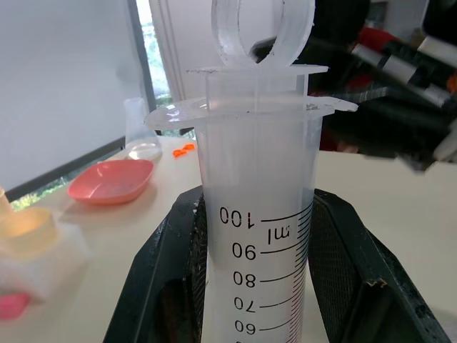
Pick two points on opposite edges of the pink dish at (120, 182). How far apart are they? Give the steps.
Actual size ≈ 15.5 cm
Edges: (71, 182), (148, 182)
Size in pixels = 148 - 71 = 77 px
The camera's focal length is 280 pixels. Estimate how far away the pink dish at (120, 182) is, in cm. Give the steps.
Distance = focal length × actual size / size in pixels = 280 × 15.5 / 77 = 56.4 cm
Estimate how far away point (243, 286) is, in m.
0.08
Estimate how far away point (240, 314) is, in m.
0.09
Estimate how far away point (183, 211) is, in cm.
7.7
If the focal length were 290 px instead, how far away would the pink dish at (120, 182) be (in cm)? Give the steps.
Distance = focal length × actual size / size in pixels = 290 × 15.5 / 77 = 58.4 cm
